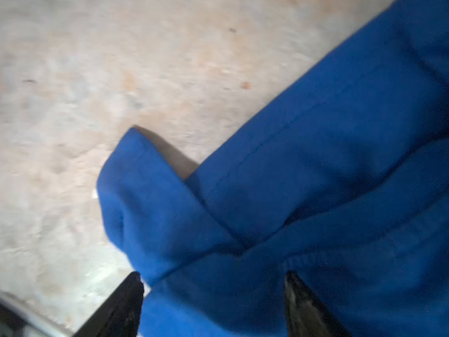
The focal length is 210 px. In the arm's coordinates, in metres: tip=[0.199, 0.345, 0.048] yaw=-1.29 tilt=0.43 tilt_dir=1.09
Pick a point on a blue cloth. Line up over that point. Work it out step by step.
Blue cloth: pixel (340, 189)
Where the gripper would land: (221, 246)
Gap right in the picture ≈ 0.058 m
Gap up in the picture ≈ 0.035 m
Picture right, in the arm's axes = (cos(yaw), sin(yaw)) = (cos(-1.29), sin(-1.29)) = (0.277, -0.961)
Picture up, in the arm's axes = (-sin(yaw), cos(yaw)) = (0.961, 0.277)
Move = gap right * picture right + gap up * picture up = 0.058 * (0.277, -0.961) + 0.035 * (0.961, 0.277) = (0.050, -0.046) m
Target = tip + move = (0.199, 0.345) + (0.050, -0.046) = (0.249, 0.299) m
Length of the move = sqrt(0.050^2 + (-0.046)^2) = 0.068 m
Lined up before moving (within 0.02 m)? 0.068 >= 0.02, so no
